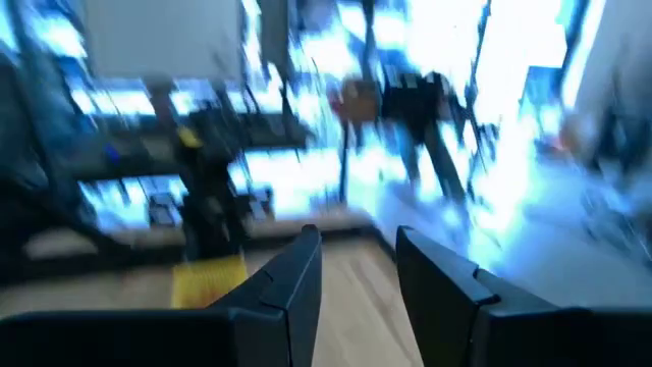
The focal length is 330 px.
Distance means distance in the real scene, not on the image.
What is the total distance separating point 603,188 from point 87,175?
436.5 centimetres

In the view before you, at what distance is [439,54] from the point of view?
3.334 m

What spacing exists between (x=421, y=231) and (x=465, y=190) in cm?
96.2

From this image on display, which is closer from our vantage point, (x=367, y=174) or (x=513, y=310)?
(x=513, y=310)

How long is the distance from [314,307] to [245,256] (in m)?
0.652

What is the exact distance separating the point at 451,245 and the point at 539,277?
0.586m

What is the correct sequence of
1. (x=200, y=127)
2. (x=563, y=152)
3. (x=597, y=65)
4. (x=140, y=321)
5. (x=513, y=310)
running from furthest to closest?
(x=563, y=152) → (x=597, y=65) → (x=200, y=127) → (x=513, y=310) → (x=140, y=321)

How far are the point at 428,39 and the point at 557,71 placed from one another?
1514 mm

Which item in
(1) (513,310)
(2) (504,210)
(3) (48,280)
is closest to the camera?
(1) (513,310)

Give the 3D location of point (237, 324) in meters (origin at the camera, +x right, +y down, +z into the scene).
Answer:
(-0.010, 0.015, 0.034)

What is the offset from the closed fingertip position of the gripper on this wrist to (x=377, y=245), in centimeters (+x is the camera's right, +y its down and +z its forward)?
(9.4, 12.5, 66.6)

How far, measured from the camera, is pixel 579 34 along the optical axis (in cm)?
340.0

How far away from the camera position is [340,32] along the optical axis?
307.8 centimetres

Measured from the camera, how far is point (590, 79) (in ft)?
11.381

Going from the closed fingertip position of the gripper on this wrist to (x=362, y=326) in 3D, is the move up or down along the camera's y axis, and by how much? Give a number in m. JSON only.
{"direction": "down", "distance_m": 0.218}

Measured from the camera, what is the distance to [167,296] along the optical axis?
572mm

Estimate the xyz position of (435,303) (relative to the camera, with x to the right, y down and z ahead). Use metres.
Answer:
(0.023, 0.027, 0.075)

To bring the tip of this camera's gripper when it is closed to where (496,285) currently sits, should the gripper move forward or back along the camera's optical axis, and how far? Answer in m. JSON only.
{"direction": "back", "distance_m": 0.043}

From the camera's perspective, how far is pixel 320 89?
3.163m

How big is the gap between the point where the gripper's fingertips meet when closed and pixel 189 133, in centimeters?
49.4

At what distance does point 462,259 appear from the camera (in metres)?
0.080

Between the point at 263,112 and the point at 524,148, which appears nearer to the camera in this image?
the point at 263,112

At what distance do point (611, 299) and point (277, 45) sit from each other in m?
2.402

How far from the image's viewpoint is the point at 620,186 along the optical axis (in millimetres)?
3403

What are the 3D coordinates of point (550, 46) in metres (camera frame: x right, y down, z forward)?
(2.310, -1.458, 3.469)

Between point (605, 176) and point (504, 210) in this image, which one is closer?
point (504, 210)

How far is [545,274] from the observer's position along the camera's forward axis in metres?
2.186
